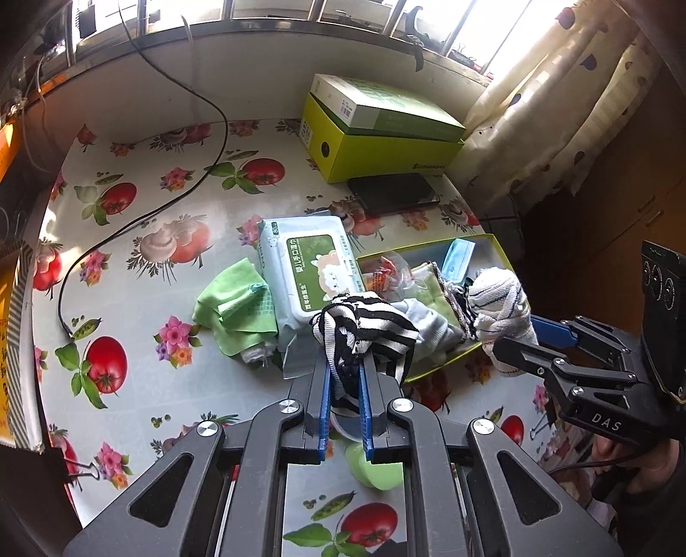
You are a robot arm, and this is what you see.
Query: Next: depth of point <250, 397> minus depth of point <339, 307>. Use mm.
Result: 131
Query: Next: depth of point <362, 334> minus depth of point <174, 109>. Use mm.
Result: -207
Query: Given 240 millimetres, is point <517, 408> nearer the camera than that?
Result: no
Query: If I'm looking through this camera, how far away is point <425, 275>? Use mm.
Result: 315
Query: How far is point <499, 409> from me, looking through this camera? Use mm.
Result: 308
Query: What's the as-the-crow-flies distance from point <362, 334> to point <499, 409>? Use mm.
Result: 341
